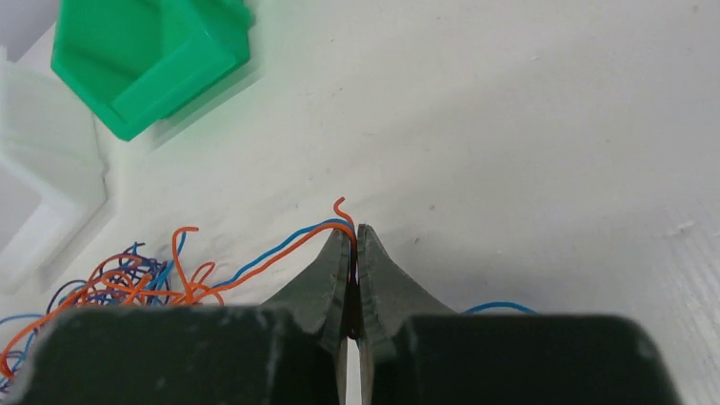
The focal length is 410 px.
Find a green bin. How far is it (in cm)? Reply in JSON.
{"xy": [155, 19], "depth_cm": 35.9}
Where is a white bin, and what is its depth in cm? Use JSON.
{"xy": [30, 167], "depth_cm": 30.2}
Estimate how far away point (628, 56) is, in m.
0.159
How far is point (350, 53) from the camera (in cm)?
24.2
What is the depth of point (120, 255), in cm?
29.0
